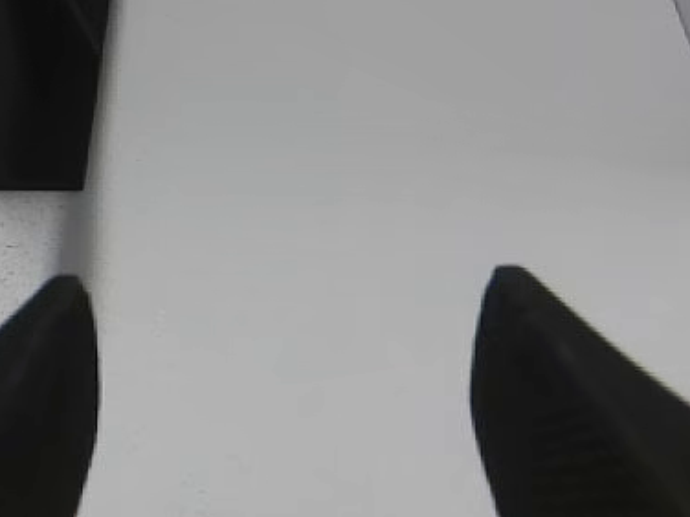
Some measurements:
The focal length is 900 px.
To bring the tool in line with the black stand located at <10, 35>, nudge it left.
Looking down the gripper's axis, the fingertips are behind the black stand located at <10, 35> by 27.4 cm.
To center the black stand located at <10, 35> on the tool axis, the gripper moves 11.5 cm to the left and 3.9 cm down.
